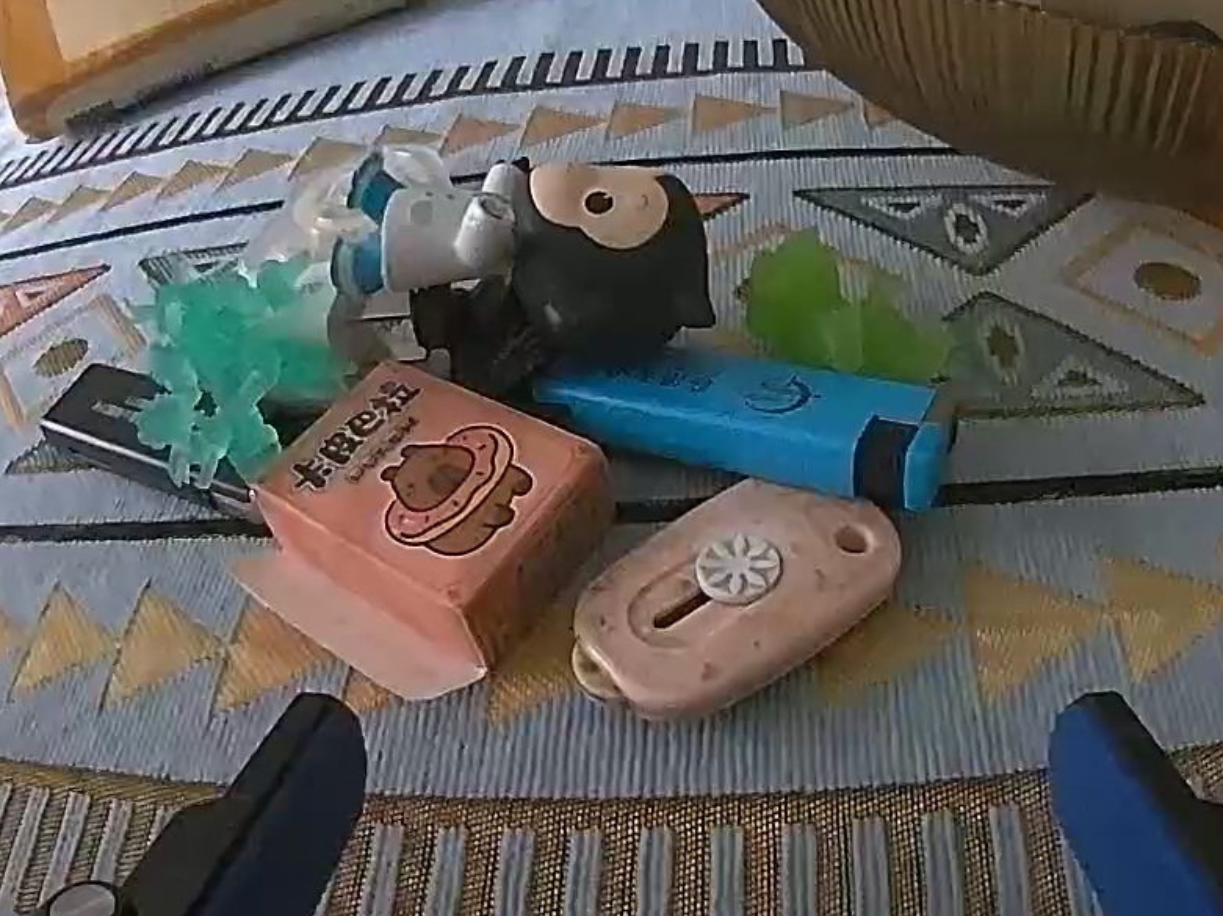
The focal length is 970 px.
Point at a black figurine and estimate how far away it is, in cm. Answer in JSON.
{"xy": [597, 259], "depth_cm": 16.1}
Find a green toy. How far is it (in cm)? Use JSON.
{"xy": [832, 313], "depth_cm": 18.1}
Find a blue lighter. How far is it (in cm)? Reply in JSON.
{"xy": [754, 423], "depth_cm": 16.5}
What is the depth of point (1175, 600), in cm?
15.4
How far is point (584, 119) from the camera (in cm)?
28.6
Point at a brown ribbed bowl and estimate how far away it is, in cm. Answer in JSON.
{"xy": [1129, 71], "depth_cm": 16.2}
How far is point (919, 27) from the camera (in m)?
0.180
